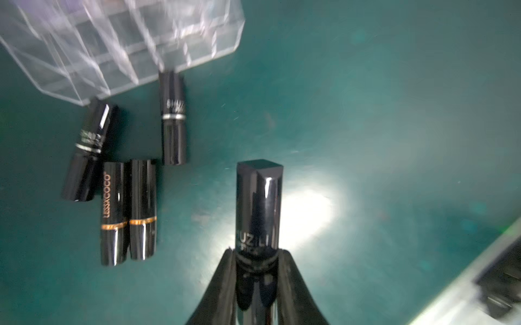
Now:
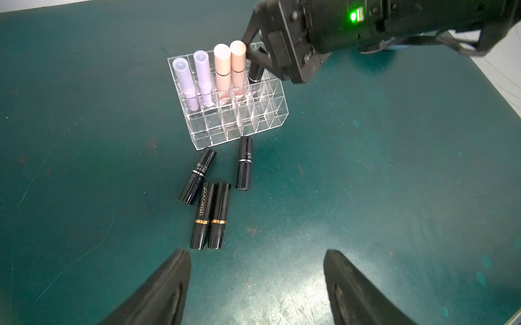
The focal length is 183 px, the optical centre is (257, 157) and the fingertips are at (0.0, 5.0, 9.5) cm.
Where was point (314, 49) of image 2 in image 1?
out of view
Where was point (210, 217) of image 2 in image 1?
[127, 215]
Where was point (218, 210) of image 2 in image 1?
[137, 205]
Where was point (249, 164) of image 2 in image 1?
[181, 122]
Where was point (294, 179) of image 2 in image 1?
[260, 137]
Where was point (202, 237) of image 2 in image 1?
[117, 247]
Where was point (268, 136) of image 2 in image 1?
[214, 68]
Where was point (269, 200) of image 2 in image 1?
[223, 172]
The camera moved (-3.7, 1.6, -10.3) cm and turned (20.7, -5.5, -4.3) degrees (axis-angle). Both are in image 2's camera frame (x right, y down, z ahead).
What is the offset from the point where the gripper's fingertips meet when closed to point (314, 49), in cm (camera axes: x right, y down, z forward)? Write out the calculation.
Match in image 1: out of view, so can't triangulate
Estimated depth ≈ 14.2 cm
Right of the camera ≈ 4.4 cm
Down from the camera ≈ -7.9 cm
Offset = (right, down, depth) - fingertips = (4.4, -7.9, 14.2) - (0.0, 5.0, 9.5) = (4.4, -12.9, 4.7) cm
Would closing now pinch that exact spot? no
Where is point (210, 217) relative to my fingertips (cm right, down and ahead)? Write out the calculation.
Match in image 1: (127, 215)
Lens distortion: small
With the camera's turn undone = (127, 215) rotated by (-20.7, 5.5, 4.3) degrees = (124, 282)
Disparity in x = 124 - 210 = -86 px
Pixels from centre = 124 - 257 = -133 px
Depth = (focal length × move right - pixels from centre × move ahead) / disparity = (183 × (-3.7) - (-133) × (-10.3)) / (-86) = (-677.1 - 1369.9) / (-86) = -2047 / (-86) = 23.8 cm
Right of the camera ≈ -6.1 cm
Down from the camera ≈ 7.3 cm
Offset = (right, down, depth) - fingertips = (-6.1, 7.3, 23.8) - (0.0, 5.0, 9.5) = (-6.1, 2.3, 14.3) cm
Would closing now pinch that exact spot? no
